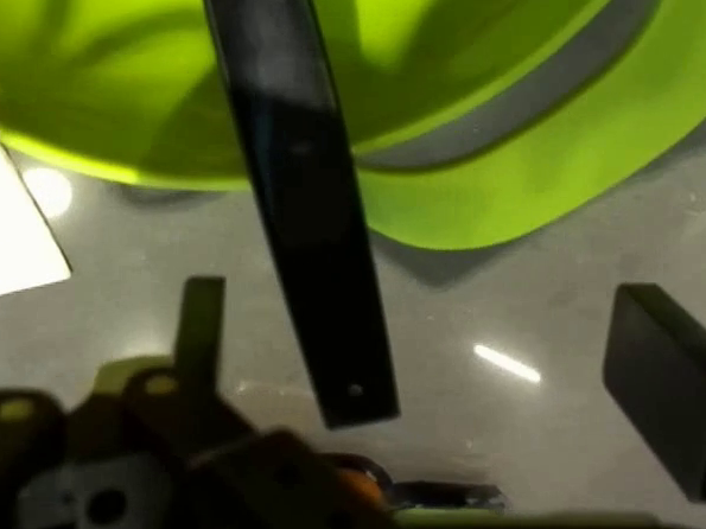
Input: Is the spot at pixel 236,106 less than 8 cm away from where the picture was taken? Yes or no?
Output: no
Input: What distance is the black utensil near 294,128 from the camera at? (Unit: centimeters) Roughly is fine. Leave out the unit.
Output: 17
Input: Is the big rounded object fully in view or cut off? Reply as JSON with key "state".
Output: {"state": "cut off"}
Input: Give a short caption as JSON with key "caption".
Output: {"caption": "A long black strip-like item in front of a bright green rounded object on a shiny grey surface"}
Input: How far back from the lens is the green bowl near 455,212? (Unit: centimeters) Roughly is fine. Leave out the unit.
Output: 19
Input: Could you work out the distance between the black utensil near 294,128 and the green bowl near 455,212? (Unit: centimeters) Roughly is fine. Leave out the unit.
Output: 4
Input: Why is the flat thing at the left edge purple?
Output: It isn't purple; it's white.
